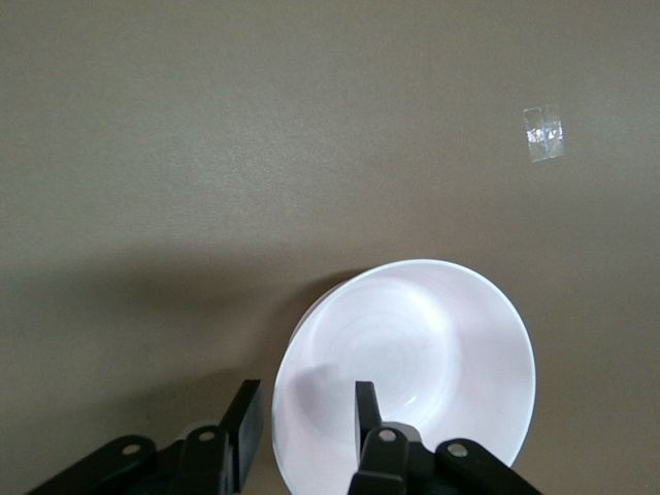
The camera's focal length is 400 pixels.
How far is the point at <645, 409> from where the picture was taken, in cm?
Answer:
25.0
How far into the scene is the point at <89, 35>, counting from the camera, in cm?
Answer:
15.3
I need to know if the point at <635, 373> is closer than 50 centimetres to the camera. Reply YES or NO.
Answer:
YES
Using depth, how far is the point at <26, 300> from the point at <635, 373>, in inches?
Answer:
12.8
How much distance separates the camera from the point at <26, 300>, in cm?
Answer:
15.6
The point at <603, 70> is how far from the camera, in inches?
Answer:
8.5
